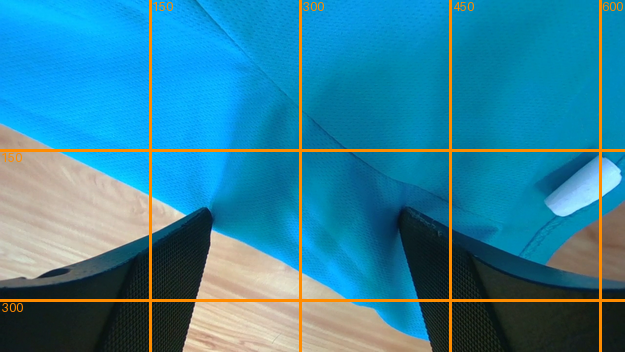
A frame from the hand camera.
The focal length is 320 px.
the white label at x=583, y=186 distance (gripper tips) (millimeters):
115
